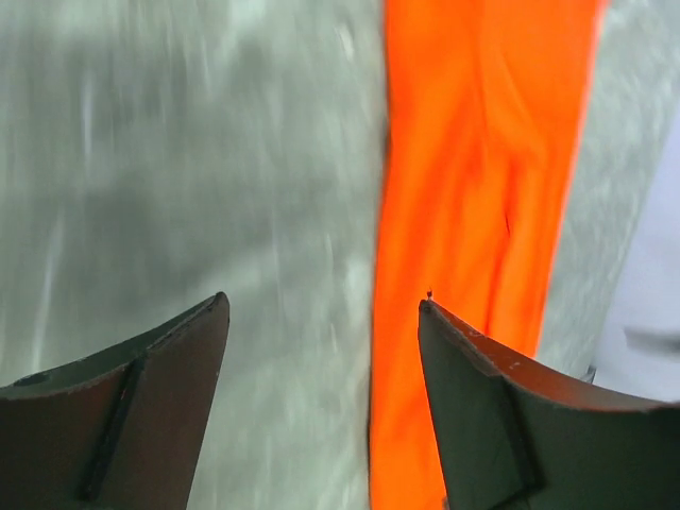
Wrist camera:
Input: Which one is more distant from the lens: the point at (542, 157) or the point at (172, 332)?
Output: The point at (542, 157)
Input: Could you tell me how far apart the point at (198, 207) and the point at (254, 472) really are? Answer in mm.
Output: 164 millimetres
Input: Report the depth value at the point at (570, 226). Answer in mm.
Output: 442 millimetres
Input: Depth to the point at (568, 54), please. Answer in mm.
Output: 321 millimetres
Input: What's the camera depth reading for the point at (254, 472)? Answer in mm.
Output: 243 millimetres
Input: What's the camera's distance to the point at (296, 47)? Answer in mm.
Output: 178 millimetres
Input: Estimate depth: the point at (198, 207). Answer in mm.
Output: 171 millimetres
